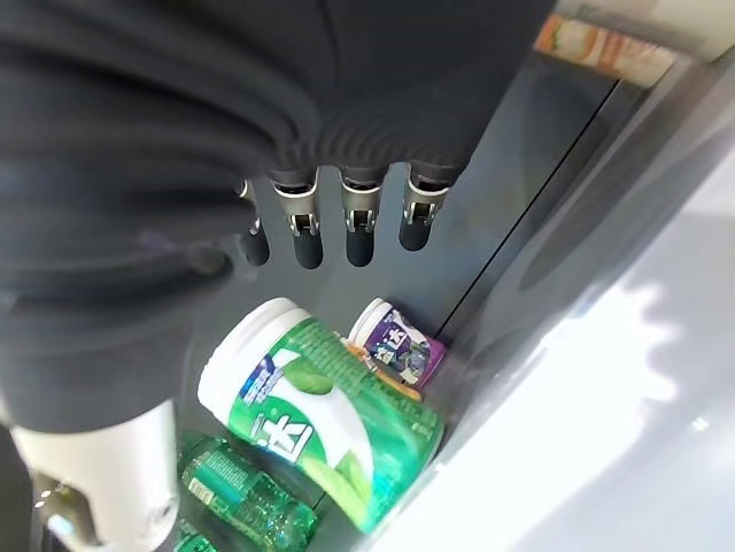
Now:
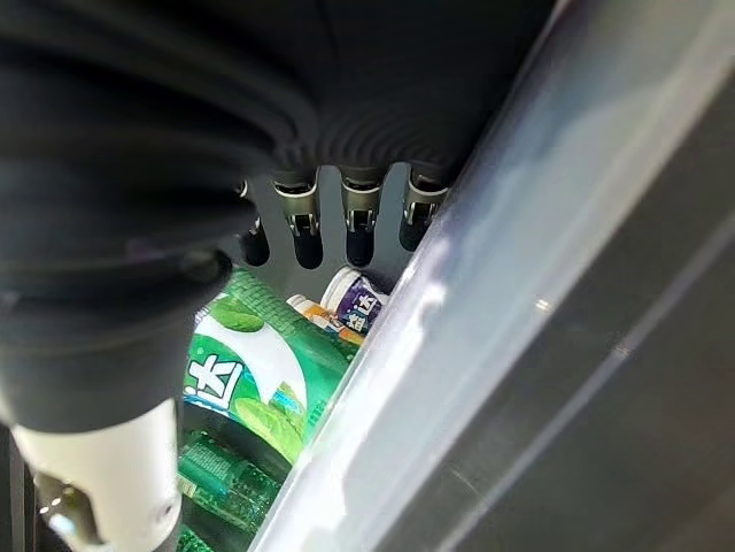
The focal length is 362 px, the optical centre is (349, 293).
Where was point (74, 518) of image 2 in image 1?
on the gripper
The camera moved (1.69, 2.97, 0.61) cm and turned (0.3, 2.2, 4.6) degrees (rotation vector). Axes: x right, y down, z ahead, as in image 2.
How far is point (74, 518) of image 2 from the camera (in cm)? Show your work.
Same point in image 1: it moves with the camera, so can't triangulate
Depth by eye: about 6.2 cm
